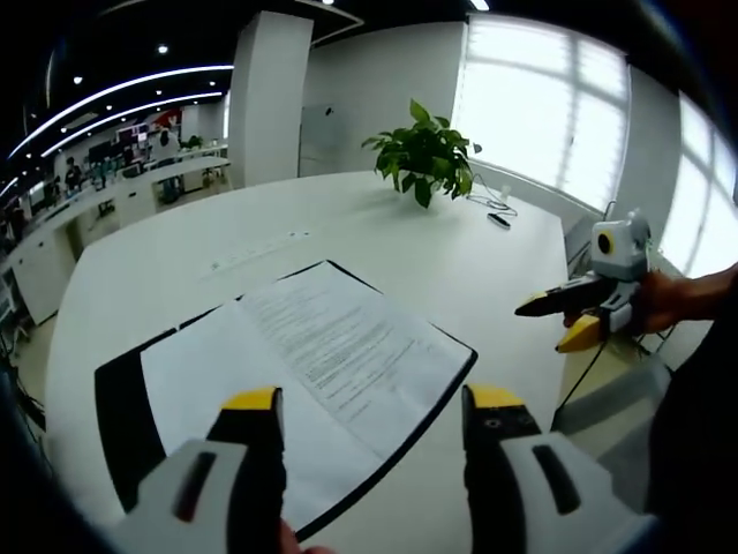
What's the camera's distance to the white square column @ (x=271, y=98)? (in cm) Reply in plain English.
About 196.7 cm.
How far from the camera would you say the spot at pixel (x=238, y=410) is? (in cm) Reply in plain English.
It's about 7.3 cm away.
How distant is the white square column @ (x=271, y=98) from the spot at pixel (x=315, y=234)? (in cm) Reply in plain English.
Just about 252.3 cm.
the depth at the spot at pixel (x=245, y=85)? (in cm) Reply in plain English.
171.3 cm, roughly.
Distance of the spot at pixel (x=315, y=234) from the lens? (in cm) Reply in plain English.
Depth: 56.2 cm.
What's the range from the camera to the spot at pixel (x=262, y=132)? (in cm) Reply in plain English.
Roughly 213.2 cm.
Give me the depth of the spot at pixel (x=224, y=302). (in cm) Reply in plain English.
The spot at pixel (x=224, y=302) sits about 33.1 cm away.
Judging from the image, how far is the spot at pixel (x=300, y=443) from the spot at pixel (x=262, y=132)? (in cm) Reply in plain English.
Looks like 285.9 cm.
